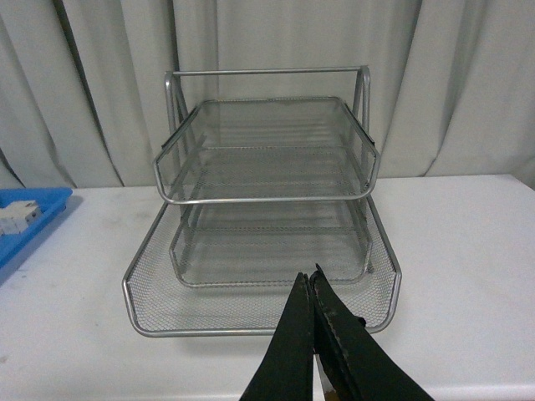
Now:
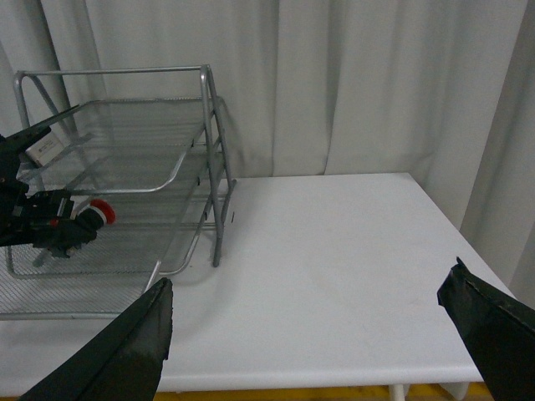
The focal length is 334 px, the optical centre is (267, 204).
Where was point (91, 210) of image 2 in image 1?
moved
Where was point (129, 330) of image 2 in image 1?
on the gripper
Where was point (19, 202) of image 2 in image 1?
moved
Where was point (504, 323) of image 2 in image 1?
on the gripper
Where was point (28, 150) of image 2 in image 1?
moved
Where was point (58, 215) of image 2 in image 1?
moved
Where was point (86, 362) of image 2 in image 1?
on the gripper
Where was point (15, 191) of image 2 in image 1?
moved
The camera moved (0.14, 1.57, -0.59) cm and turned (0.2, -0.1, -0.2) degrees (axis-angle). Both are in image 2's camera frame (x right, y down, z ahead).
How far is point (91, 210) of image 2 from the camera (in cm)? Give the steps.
Match in image 1: it moved, so can't triangulate
Estimated depth ≈ 37.1 cm
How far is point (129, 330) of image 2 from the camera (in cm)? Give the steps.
Match in image 1: it moves with the camera, so can't triangulate
Estimated depth ≈ 7.6 cm
